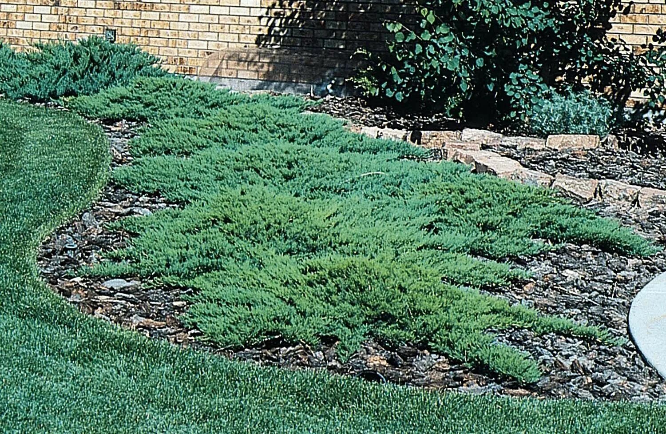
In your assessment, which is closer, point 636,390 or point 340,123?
point 636,390

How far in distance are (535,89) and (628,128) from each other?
115 cm

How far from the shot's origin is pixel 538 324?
3.93 meters

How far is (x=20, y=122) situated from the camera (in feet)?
23.6

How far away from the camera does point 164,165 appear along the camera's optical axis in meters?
6.13

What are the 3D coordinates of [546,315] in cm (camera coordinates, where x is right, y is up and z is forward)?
(100, -46, 410)

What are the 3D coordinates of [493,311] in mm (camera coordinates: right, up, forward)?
(749, -440, 4066)

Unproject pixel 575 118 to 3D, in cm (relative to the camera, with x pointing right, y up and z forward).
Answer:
(207, 84, 746)

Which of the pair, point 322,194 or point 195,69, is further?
point 195,69

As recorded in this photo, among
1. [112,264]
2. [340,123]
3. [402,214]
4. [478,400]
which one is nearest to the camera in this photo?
[478,400]

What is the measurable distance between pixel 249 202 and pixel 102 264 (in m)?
1.11

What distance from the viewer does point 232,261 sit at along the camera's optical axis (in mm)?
4523

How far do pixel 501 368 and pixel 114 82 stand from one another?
6043 millimetres

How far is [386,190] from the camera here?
581 centimetres

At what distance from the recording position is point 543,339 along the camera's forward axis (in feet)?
12.6

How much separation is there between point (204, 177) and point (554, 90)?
3.73 meters

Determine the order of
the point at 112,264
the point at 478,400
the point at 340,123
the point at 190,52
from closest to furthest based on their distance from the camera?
the point at 478,400
the point at 112,264
the point at 340,123
the point at 190,52

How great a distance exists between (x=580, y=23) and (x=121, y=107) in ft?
14.1

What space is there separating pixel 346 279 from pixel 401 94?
13.5 feet

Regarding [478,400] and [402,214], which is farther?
[402,214]

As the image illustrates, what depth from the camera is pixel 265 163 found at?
20.2 ft

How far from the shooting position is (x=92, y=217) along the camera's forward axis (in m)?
5.20

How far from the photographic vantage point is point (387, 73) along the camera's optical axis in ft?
28.5
